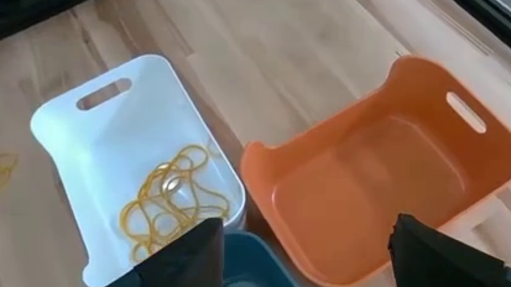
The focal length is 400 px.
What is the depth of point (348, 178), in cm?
40.1
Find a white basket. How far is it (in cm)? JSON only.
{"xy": [107, 141], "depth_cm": 43.3}
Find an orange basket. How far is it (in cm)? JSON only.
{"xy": [413, 154], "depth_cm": 40.6}
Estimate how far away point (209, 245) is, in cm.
8.8
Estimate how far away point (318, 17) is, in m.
0.504
